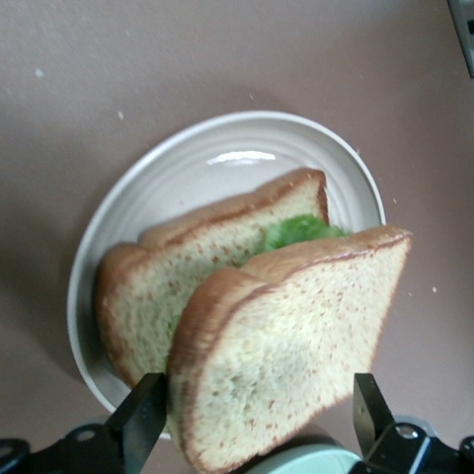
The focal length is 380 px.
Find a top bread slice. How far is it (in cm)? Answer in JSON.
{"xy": [147, 278], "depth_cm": 18.0}
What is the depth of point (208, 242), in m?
0.19
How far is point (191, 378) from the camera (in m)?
0.13
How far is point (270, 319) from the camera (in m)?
0.14
